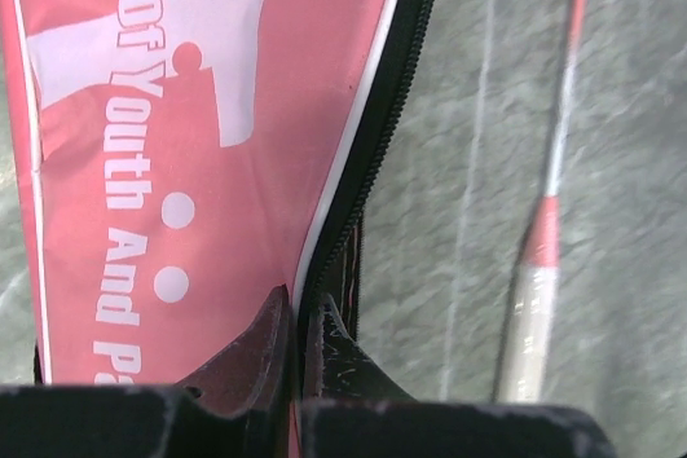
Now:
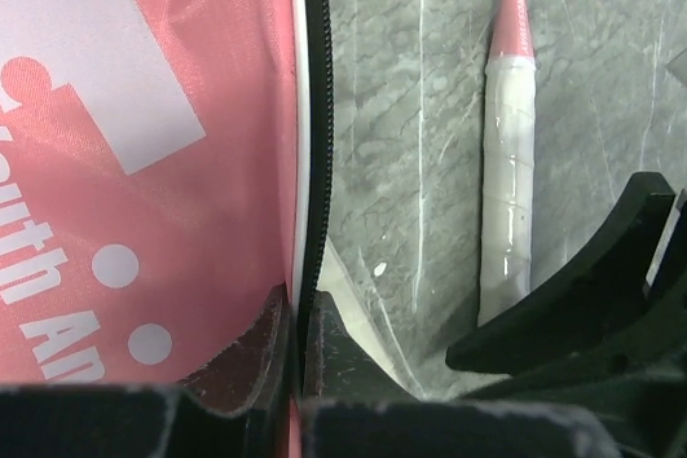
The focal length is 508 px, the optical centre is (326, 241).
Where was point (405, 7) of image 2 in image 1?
[447, 225]
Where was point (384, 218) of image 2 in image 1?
[411, 385]
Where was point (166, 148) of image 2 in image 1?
hidden
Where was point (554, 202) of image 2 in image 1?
[580, 370]
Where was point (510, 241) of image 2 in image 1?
hidden
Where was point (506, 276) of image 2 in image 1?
hidden
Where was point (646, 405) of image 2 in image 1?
out of view
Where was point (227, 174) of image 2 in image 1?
hidden
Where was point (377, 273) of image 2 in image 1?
hidden
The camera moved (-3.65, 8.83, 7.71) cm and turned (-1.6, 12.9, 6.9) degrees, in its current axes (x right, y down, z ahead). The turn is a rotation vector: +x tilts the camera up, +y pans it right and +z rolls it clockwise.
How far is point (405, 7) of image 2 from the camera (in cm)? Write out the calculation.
In image 1: (447, 225)
Lens distortion: small
With the camera's turn undone = (447, 225) rotated by (1.6, -12.9, -6.9) degrees = (327, 204)
Disparity in y = 204 - 7 = 197 px
Pixels from centre = 204 - 241 = -37 px
Depth = (focal length × move down - pixels from centre × move ahead) / disparity = (508 × 8.83 - (-37) × 7.71) / 197 = (4485.64 - (-285.27)) / 197 = 4770.91 / 197 = 24.2 cm
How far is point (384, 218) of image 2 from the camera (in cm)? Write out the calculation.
In image 1: (411, 385)
Lens distortion: small
With the camera's turn undone = (411, 385) rotated by (1.6, -12.9, -6.9) degrees = (311, 364)
Disparity in y = 364 - 218 = 146 px
Pixels from centre = 364 - 241 = 123 px
Depth = (focal length × move down - pixels from centre × move ahead) / disparity = (508 × 8.83 - 123 × 7.71) / 146 = (4485.64 - 948.33) / 146 = 3537.31 / 146 = 24.2 cm
